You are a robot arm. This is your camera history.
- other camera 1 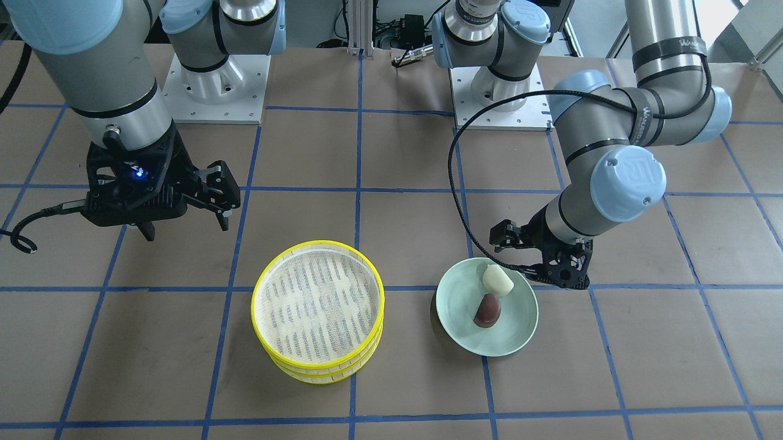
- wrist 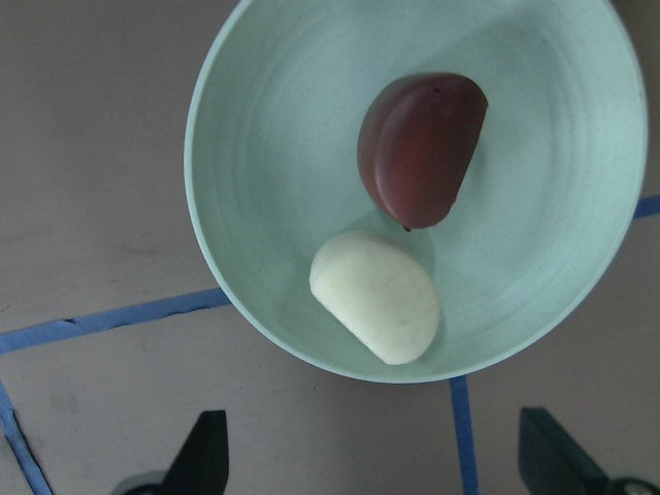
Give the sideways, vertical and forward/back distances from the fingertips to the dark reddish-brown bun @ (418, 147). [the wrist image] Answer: right 0.8 inches / up 3.7 inches / forward 1.2 inches
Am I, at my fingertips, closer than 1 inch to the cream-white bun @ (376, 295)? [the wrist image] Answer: no
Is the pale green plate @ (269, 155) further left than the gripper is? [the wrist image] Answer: yes
